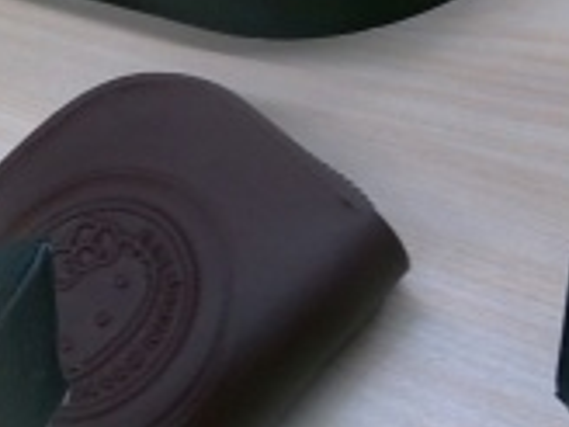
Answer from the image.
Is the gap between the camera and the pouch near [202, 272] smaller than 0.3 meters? Yes
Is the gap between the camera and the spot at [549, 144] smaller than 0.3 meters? Yes
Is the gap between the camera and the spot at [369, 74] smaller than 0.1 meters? No
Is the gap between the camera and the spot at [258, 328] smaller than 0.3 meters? Yes
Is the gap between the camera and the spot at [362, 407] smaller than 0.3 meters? Yes
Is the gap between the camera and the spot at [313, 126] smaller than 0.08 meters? No
